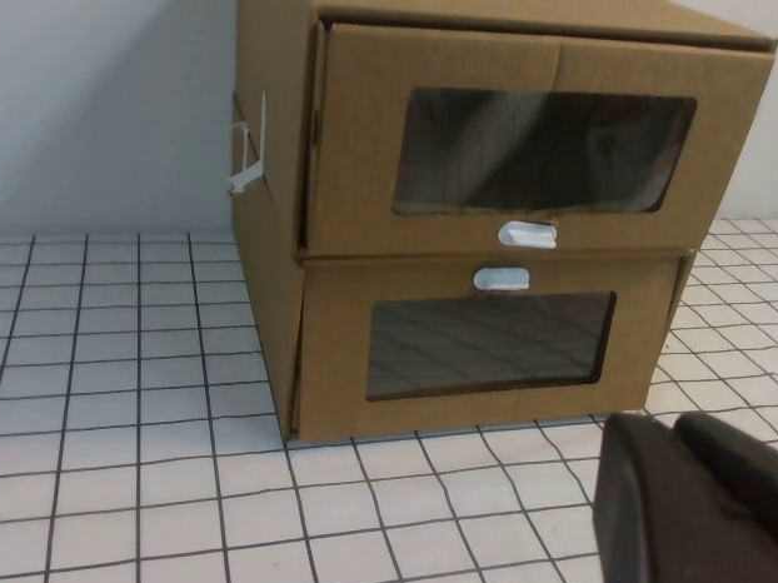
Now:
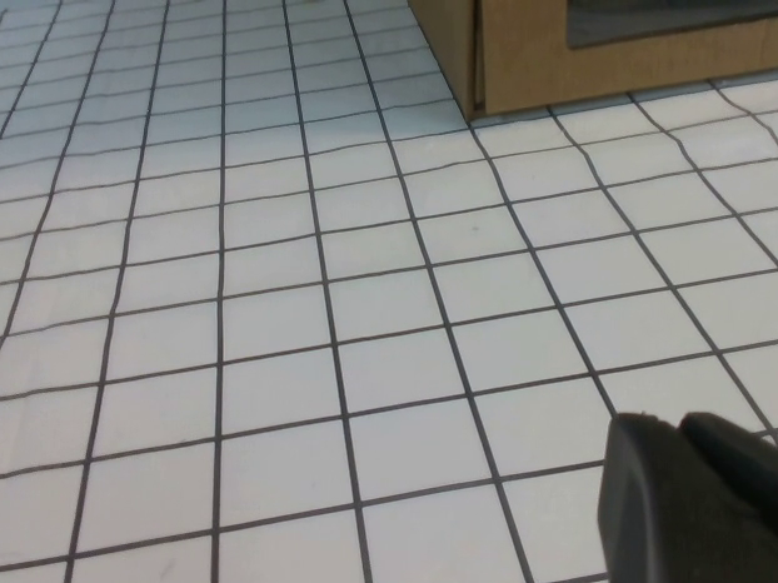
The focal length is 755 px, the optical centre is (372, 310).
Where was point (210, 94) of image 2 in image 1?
[57, 380]
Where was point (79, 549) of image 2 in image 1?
out of view
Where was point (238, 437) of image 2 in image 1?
out of view
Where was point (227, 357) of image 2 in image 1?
out of view
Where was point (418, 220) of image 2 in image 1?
[228, 551]
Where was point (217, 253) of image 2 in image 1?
[40, 574]
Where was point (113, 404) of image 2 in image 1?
out of view
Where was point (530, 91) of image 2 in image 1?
[336, 427]
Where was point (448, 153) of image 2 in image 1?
[263, 476]
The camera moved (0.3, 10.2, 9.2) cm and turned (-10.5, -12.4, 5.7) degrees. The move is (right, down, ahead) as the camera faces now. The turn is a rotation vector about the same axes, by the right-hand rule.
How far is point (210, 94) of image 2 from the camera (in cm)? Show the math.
Same point in image 1: (57, 380)
Lens distortion: small
Without the rotation = (57, 380) rotated by (10.5, 12.4, -5.7) degrees = (237, 262)
Disparity in y = 262 - 94 = 168 px
Pixels from centre = 262 - 310 = -48 px
Depth = (focal length × move down - pixels from centre × move ahead) / disparity = (755 × 10.2 - (-48) × 9.2) / 168 = (7701 - (-441.6)) / 168 = 8142.6 / 168 = 48.5 cm
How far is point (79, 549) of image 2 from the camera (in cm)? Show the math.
Same point in image 1: out of view, so can't triangulate
Depth ≈ 25.3 cm
